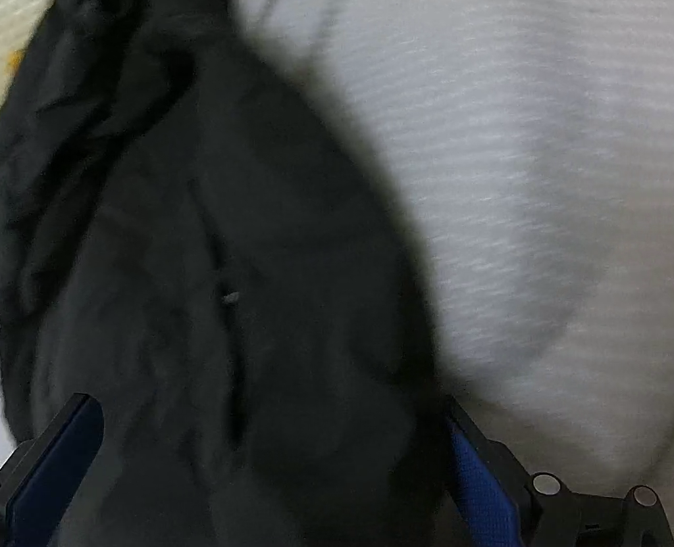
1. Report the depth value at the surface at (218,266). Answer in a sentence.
The camera is separated from the surface at (218,266) by 16.4cm.
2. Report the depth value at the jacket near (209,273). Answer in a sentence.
The camera is separated from the jacket near (209,273) by 16.6cm.
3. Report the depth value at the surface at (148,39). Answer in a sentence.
The camera is separated from the surface at (148,39) by 19.2cm.
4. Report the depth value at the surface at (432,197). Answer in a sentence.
The camera is separated from the surface at (432,197) by 12.5cm.
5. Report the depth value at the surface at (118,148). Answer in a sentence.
The camera is separated from the surface at (118,148) by 24.3cm.
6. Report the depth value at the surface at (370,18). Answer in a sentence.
The camera is separated from the surface at (370,18) by 14.9cm.
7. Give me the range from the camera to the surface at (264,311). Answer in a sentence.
From the lens, the surface at (264,311) is about 14.4cm away.
